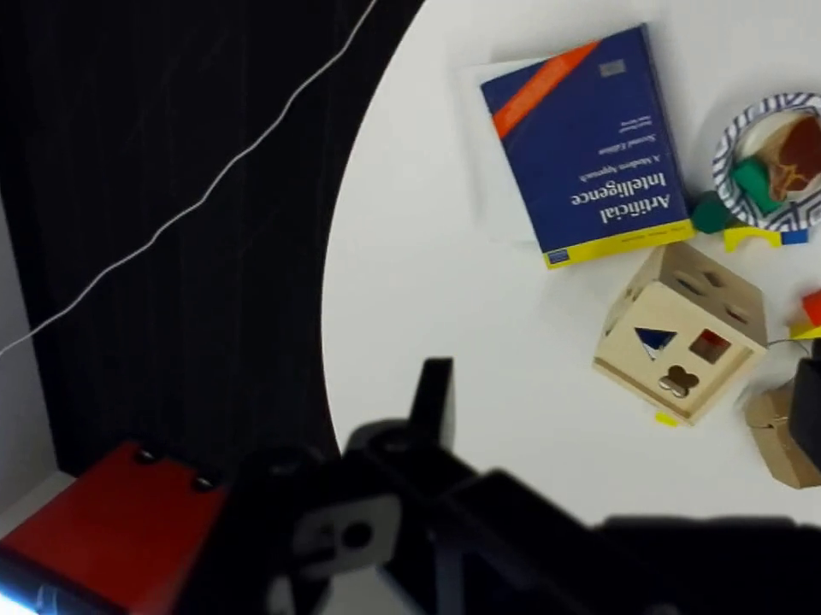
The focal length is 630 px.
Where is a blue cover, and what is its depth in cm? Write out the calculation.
Location: (587, 146)
Endpoints: (570, 72), (613, 252)
Size in the image = √((613 - 570)² + (252 - 72)²) = 185 px
Real size ≈ 21.7 cm
Depth = focal length · real size / size in the image = 630 · 21.7 / 185 = 73.9 cm
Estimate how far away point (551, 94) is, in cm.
69.6
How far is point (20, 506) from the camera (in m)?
2.966
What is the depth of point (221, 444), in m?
2.841
